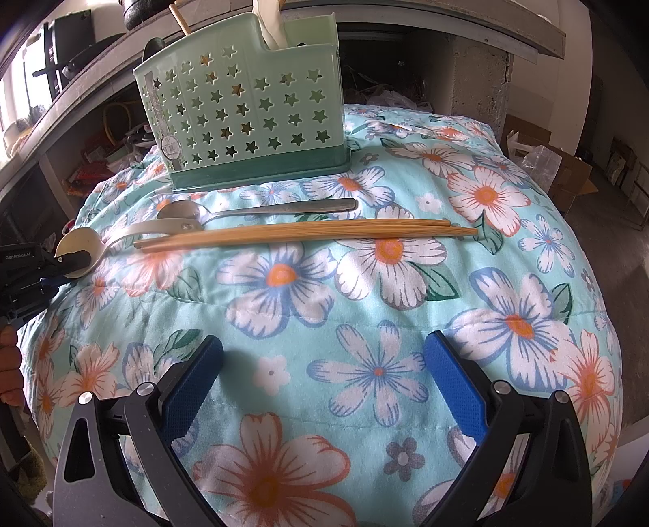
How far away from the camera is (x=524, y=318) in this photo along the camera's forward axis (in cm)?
9.2

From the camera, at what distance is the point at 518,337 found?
0.087 m

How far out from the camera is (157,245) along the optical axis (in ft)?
0.507

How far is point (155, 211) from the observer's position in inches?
7.54

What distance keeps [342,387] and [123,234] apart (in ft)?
0.650

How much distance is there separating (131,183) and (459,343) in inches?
15.51

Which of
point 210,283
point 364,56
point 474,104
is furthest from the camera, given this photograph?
point 364,56

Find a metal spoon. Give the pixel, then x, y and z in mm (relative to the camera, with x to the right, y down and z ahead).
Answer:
(259, 208), at (-44, -42, 170)

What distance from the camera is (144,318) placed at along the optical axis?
0.122 meters

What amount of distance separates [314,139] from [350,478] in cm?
20.4

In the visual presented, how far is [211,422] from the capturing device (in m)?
0.086

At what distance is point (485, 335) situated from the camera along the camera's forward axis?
0.092m

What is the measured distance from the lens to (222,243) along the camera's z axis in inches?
5.91

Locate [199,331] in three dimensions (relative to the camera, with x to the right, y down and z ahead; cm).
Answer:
(-6.4, 3.3, 11.7)

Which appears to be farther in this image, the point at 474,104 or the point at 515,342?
the point at 474,104

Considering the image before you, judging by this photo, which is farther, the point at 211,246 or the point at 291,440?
the point at 211,246

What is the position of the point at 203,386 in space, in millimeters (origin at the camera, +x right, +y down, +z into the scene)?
(-48, 48, 85)

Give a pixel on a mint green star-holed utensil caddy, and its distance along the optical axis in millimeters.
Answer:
(243,118), 157 millimeters

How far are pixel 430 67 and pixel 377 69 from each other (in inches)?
8.40
